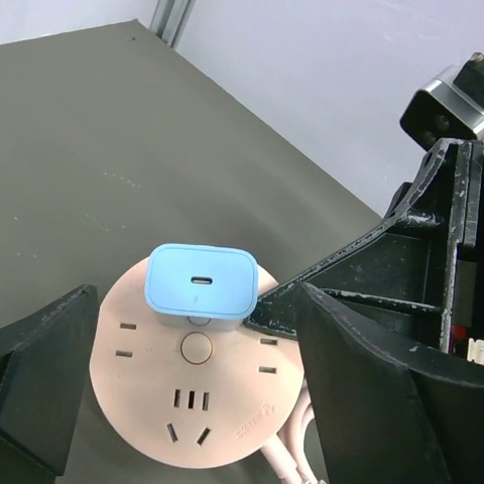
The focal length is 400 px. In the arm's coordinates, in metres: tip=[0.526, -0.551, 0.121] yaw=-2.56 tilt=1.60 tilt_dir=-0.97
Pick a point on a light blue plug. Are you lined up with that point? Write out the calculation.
Light blue plug: pixel (200, 282)
Spot straight below the gripper: (194, 293)
Error right in the image: about 0.002 m
Error up in the image: about 0.005 m
Image right, in the arm's axes = (cos(yaw), sin(yaw)) = (cos(-2.56), sin(-2.56)) = (-0.836, -0.549)
Image up, in the arm's axes = (-sin(yaw), cos(yaw)) = (0.549, -0.836)
Move = error right * image right + error up * image up = 0.002 * (-0.836, -0.549) + 0.005 * (0.549, -0.836) = (0.001, -0.005) m
Goal = tip + move = (0.526, -0.551) + (0.001, -0.005) = (0.527, -0.556) m
Length of the move = sqrt(0.001^2 + (-0.005)^2) = 0.005 m
Lined up (within 0.02 m)? 0.005 < 0.02, so yes
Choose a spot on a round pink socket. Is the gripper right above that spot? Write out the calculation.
Round pink socket: pixel (198, 403)
Spot straight below the gripper: (194, 293)
Error right in the image: about 0.018 m
Error up in the image: about -0.026 m
Image right, in the arm's axes = (cos(yaw), sin(yaw)) = (cos(-2.56), sin(-2.56)) = (-0.836, -0.549)
Image up, in the arm's axes = (-sin(yaw), cos(yaw)) = (0.549, -0.836)
Move = error right * image right + error up * image up = 0.018 * (-0.836, -0.549) + (-0.026) * (0.549, -0.836) = (-0.029, 0.012) m
Goal = tip + move = (0.526, -0.551) + (-0.029, 0.012) = (0.497, -0.539) m
Length of the move = sqrt((-0.029)^2 + 0.012^2) = 0.031 m
Lined up (within 0.02 m)? 0.031 >= 0.02, so no
